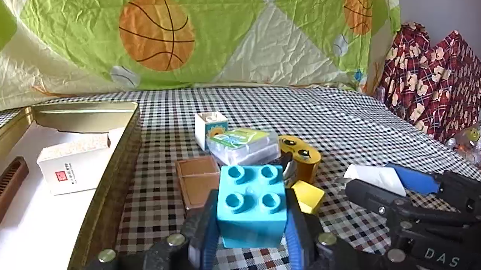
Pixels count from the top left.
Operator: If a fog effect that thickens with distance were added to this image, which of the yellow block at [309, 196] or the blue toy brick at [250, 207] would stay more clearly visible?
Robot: the blue toy brick
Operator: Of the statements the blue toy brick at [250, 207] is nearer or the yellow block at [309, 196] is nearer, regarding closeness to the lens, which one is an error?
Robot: the yellow block is nearer
